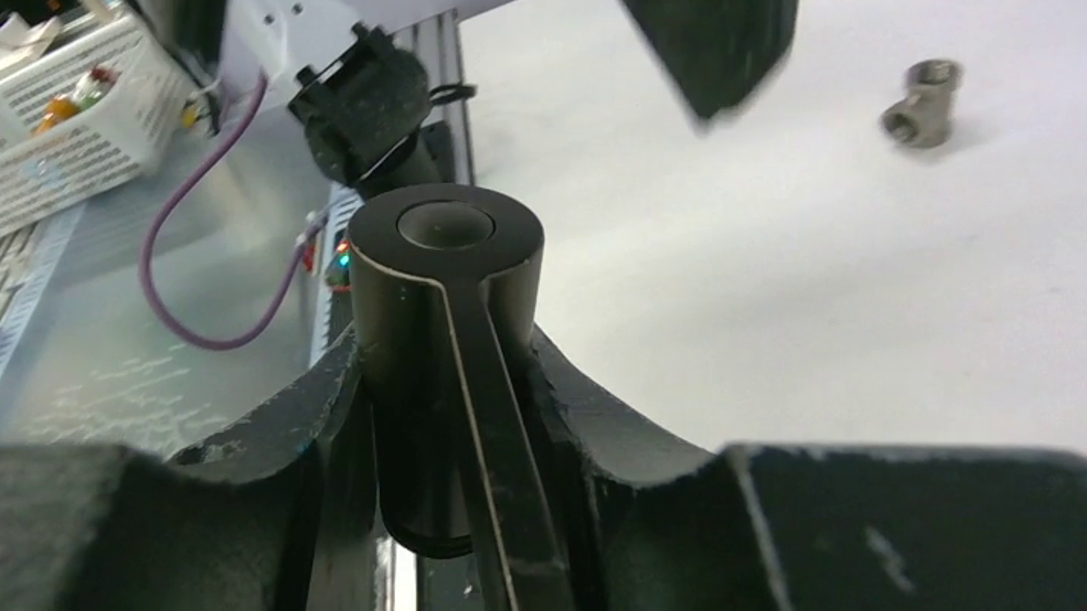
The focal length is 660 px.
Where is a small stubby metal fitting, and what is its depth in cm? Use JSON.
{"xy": [915, 119], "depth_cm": 36.8}
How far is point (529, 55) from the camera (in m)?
0.613
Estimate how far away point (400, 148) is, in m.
0.458
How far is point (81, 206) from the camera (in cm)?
76.4
